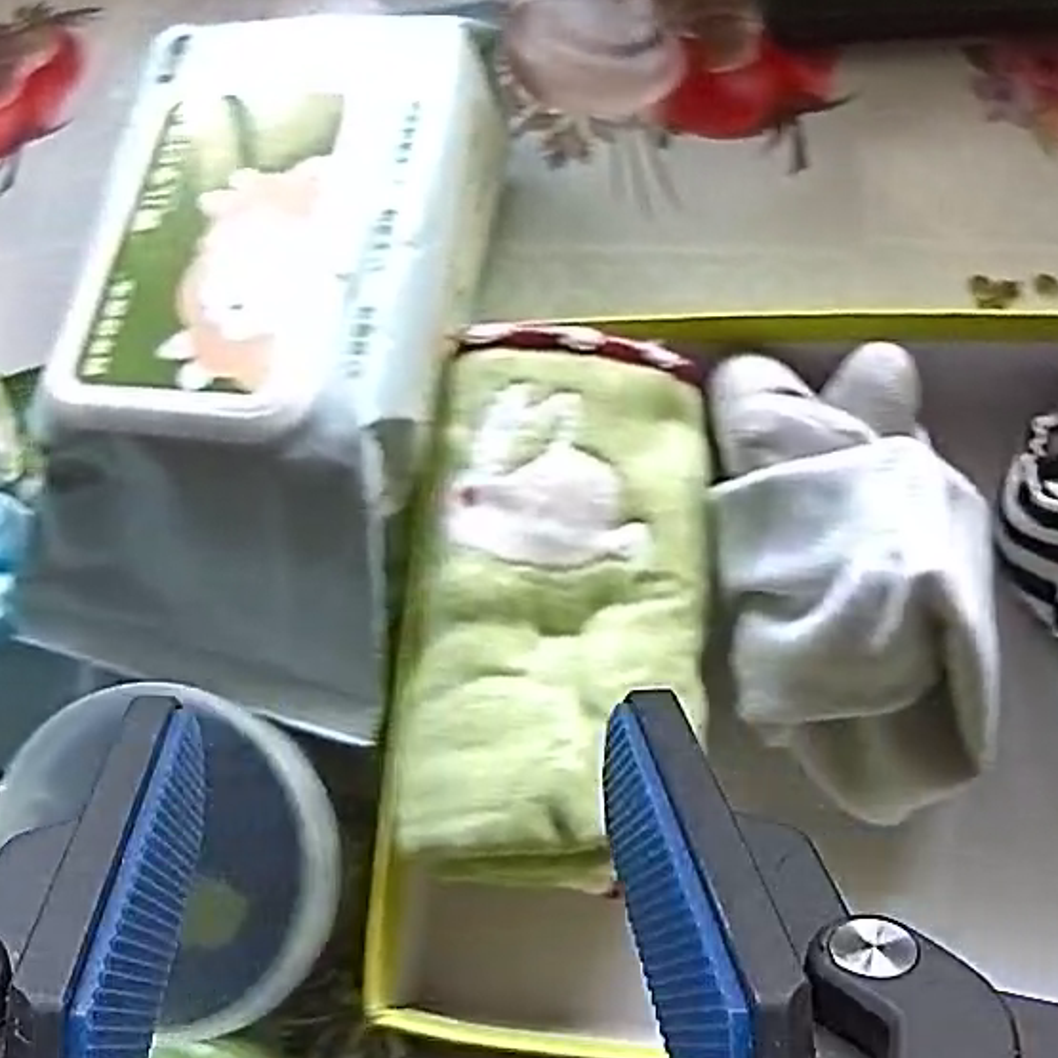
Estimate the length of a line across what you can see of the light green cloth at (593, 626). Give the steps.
True span ≈ 5.9 cm
Endpoints: (409, 601), (702, 641)
Span in pixels = √((702 − 409)² + (641 − 601)²) = 296 px
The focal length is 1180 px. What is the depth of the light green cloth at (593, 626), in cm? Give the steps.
Distance = focal length × true span / span in pixels = 1180 × 5.9 / 296 = 23.5 cm
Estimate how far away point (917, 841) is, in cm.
22.1
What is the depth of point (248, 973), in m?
0.20
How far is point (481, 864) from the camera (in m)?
0.21
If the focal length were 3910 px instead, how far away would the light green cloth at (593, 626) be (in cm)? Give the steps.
Distance = focal length × true span / span in pixels = 3910 × 5.9 / 296 = 77.9 cm
